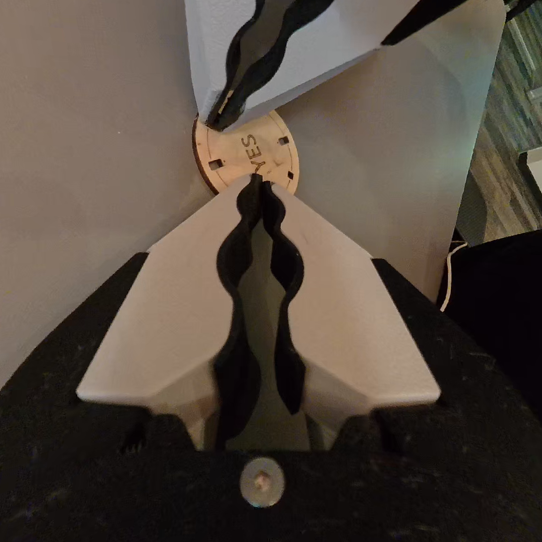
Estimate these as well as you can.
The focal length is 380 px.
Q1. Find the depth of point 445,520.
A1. 5.1 cm

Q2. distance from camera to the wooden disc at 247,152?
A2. 14.9 cm

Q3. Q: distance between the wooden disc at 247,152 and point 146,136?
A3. 4.2 cm

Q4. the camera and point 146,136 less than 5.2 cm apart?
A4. no

